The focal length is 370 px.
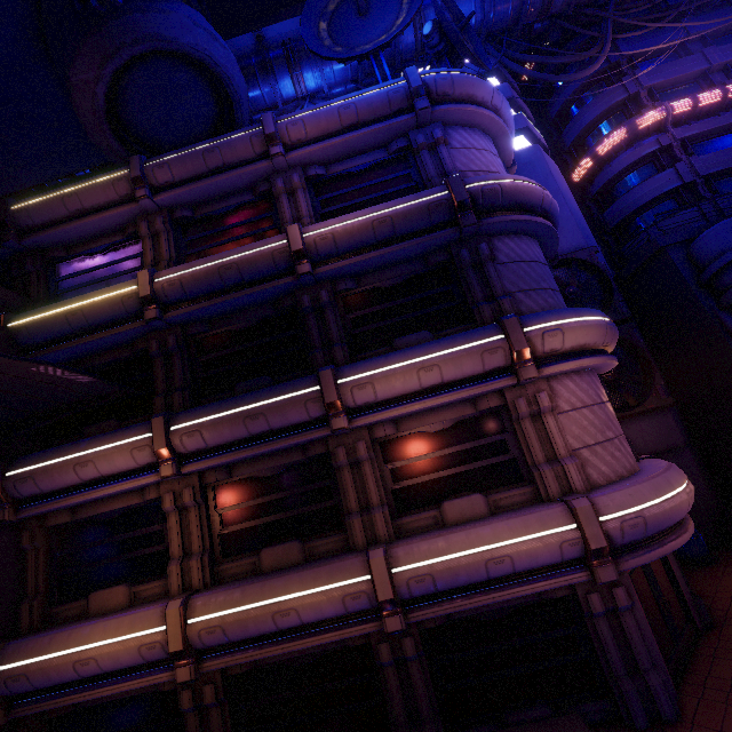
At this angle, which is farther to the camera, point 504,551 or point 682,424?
point 682,424

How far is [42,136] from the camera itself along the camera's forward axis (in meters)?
16.2

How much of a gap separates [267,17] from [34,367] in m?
26.4

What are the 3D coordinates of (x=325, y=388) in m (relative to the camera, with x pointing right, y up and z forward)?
(-1.07, -0.59, 9.63)

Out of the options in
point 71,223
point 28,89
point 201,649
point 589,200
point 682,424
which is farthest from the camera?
point 589,200

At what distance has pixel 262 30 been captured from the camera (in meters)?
22.6

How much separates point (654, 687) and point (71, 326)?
17800 millimetres

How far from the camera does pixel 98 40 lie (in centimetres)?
1070

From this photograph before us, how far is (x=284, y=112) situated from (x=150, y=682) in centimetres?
3090

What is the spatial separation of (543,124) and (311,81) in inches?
758

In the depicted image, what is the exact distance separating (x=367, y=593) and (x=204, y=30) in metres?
17.2

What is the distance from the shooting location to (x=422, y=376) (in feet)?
31.4

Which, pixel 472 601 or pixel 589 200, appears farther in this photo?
pixel 589 200

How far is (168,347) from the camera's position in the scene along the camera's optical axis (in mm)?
11445

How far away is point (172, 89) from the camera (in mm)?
12938

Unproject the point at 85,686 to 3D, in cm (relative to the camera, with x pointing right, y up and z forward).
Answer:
(-692, -790, 902)

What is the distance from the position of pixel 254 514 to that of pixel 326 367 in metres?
4.69

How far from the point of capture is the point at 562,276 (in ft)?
61.3

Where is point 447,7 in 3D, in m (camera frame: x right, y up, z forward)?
(3.20, 14.01, 14.30)

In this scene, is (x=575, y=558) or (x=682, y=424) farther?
(x=682, y=424)

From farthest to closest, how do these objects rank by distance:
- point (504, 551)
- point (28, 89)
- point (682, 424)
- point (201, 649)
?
1. point (682, 424)
2. point (28, 89)
3. point (201, 649)
4. point (504, 551)

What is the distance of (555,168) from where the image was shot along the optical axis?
22375 mm

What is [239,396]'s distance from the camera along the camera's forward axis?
10.2 metres
